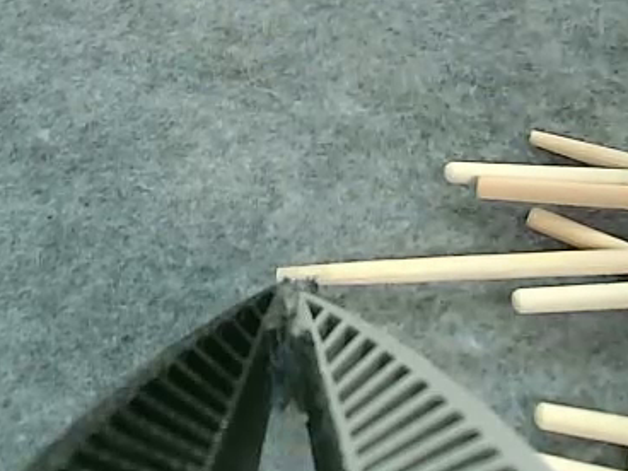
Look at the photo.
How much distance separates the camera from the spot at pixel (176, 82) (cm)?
I'd estimate 21.8 cm.
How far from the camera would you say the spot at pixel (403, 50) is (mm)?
About 212 mm.
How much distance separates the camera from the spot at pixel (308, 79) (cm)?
21.2 cm from the camera.
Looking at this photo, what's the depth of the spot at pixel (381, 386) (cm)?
10.6 cm, roughly.
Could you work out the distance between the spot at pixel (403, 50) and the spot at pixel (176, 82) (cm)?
About 6.5 cm, straight-line.
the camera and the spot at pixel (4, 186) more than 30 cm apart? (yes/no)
No.
